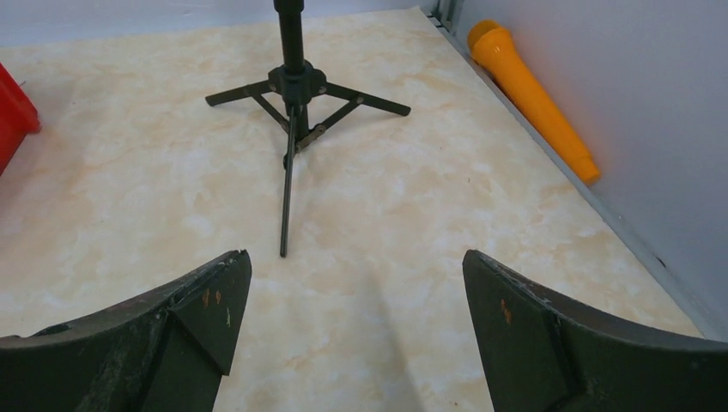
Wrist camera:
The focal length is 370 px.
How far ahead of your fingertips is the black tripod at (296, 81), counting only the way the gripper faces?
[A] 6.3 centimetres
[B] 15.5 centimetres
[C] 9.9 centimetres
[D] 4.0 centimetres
B
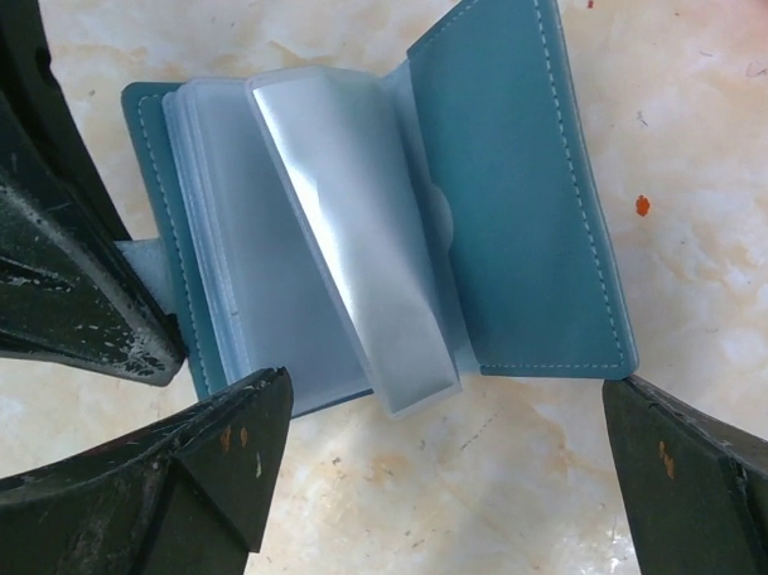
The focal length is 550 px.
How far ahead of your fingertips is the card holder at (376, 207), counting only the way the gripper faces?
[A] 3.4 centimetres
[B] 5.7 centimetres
A
